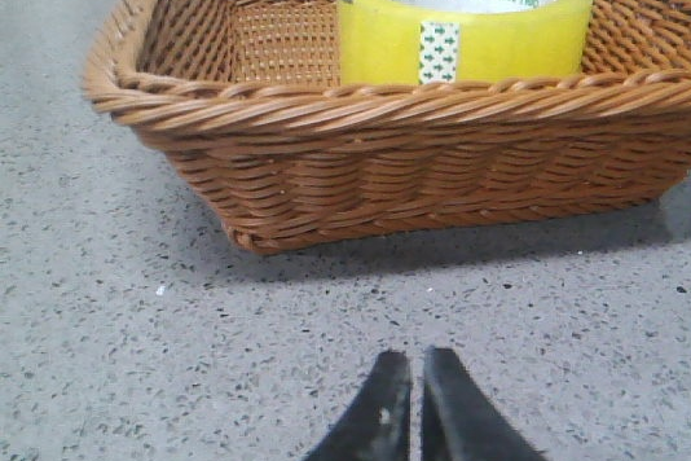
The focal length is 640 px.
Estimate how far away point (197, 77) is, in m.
0.263
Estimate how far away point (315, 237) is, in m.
0.220
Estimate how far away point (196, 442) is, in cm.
15.8
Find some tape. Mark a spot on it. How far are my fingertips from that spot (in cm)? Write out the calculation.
Where the fingertips would meet: at (412, 426), depth ~ 11.6 cm
Tape: at (418, 23), depth ~ 24.3 cm
Ahead = object depth - fingertip depth = 24.3 - 11.6 = 12.7 cm
Right of the fingertips ~ 0.2 cm
Down from the fingertips ~ -11.7 cm
Straight-line distance = sqrt(ahead**2 + right**2 + down**2) = sqrt(12.7**2 + 0.2**2 + (-11.7)**2) = 17.3 cm
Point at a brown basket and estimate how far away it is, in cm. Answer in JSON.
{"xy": [214, 56], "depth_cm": 30.5}
